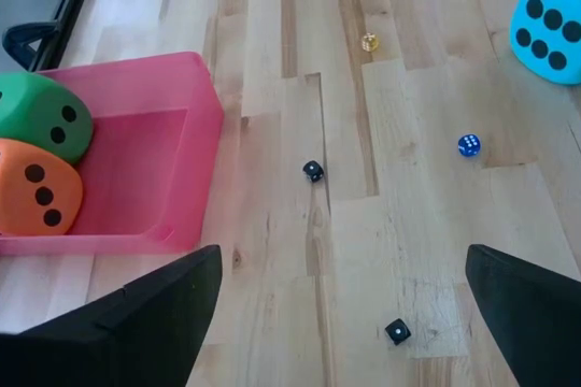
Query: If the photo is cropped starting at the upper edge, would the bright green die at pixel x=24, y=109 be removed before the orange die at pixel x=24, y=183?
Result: yes
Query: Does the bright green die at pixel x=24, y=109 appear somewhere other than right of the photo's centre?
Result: yes
